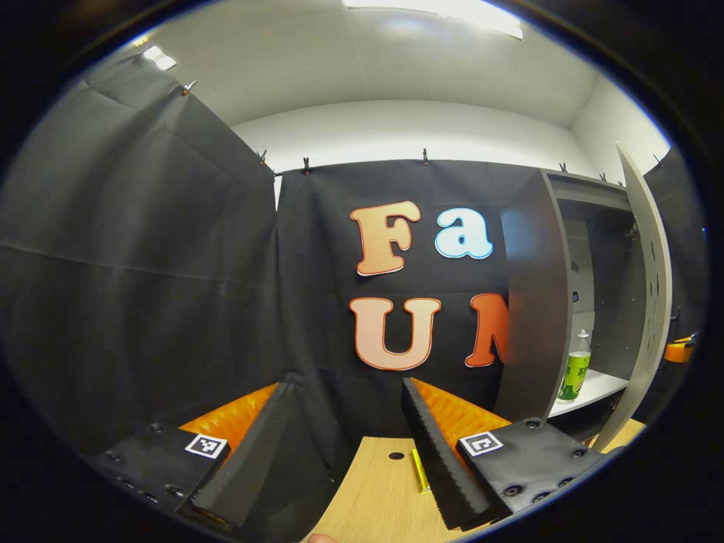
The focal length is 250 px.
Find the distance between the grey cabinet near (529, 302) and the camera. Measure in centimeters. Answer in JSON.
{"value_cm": 55.4}

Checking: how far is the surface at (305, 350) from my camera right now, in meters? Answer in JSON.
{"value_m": 0.924}

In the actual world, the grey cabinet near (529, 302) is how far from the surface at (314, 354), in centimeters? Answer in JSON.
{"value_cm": 82.8}

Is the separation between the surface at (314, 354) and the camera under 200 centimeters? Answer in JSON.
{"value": true}

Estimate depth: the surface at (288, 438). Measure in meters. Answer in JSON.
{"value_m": 0.708}

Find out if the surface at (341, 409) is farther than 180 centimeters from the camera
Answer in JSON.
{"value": false}

